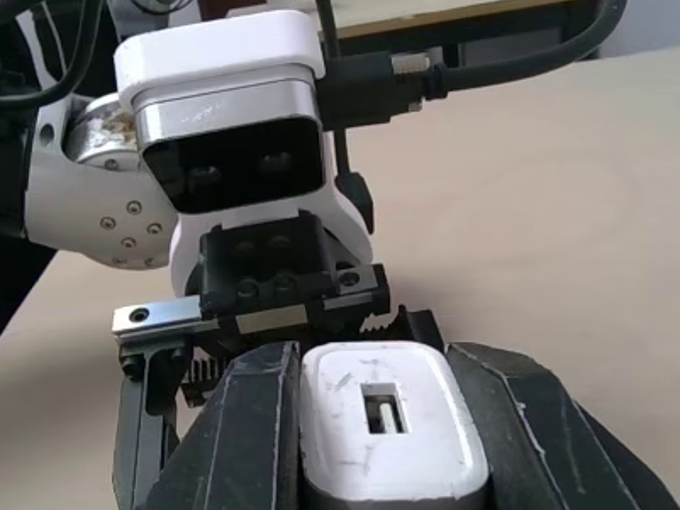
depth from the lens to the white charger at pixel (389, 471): 7.5 cm
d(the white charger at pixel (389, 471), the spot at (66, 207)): 20.7 cm
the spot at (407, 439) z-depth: 7.9 cm
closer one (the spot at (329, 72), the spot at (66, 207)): The spot at (329, 72)
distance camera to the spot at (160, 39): 15.5 cm
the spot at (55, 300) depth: 36.1 cm
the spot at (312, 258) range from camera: 18.7 cm
